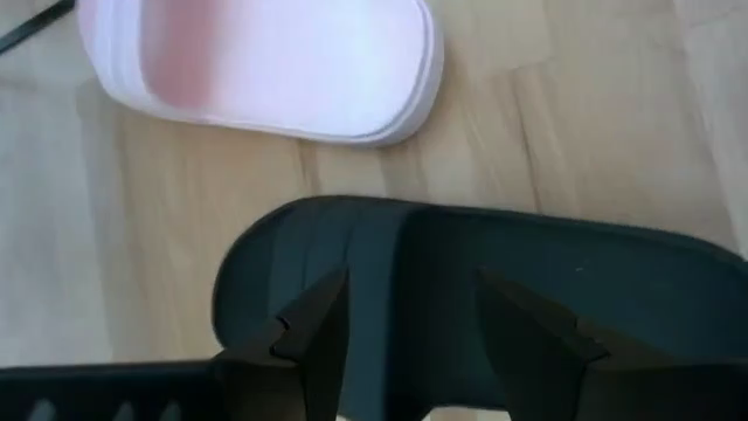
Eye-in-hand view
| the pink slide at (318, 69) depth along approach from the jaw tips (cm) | 10 |
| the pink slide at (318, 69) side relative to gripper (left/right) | left |
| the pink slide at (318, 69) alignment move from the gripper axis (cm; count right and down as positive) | (-4, -6) |
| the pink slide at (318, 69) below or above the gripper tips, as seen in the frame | above |
